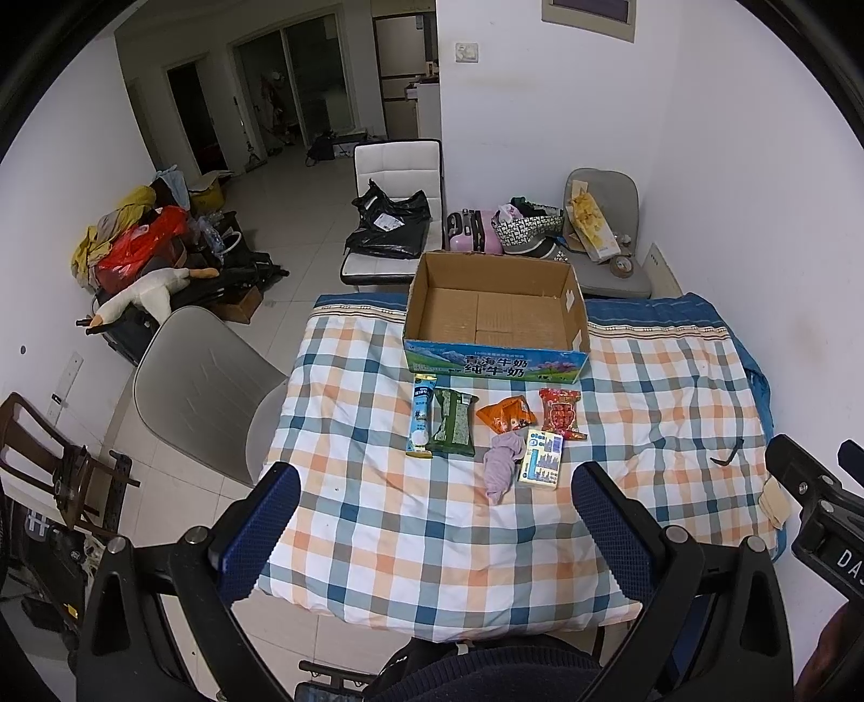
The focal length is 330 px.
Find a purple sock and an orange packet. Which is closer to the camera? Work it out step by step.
Purple sock: at (503, 467), depth ≈ 50.2 cm
Orange packet: at (506, 414), depth ≈ 56.3 cm
Depths: 50.2 < 56.3
Closer: purple sock
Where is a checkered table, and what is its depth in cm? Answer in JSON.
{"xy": [432, 540], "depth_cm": 45.5}
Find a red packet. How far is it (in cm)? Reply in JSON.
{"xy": [562, 413], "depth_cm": 56.0}
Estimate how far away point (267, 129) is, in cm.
345.7
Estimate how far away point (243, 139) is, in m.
3.11
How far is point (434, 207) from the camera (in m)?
1.41
